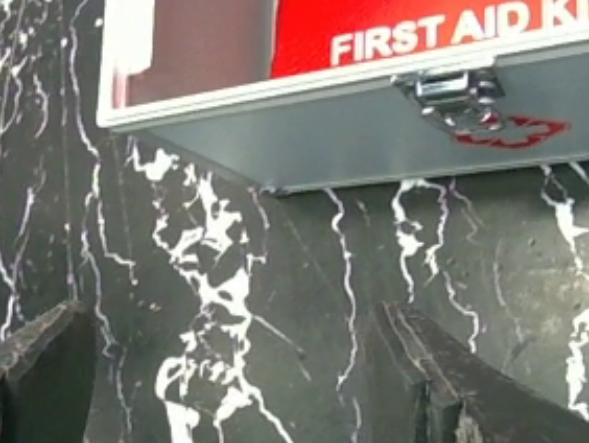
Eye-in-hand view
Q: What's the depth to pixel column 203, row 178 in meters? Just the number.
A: 0.410
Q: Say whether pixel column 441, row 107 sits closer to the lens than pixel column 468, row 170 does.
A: yes
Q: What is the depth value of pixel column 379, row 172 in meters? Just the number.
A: 0.345
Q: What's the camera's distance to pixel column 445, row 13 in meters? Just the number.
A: 0.324
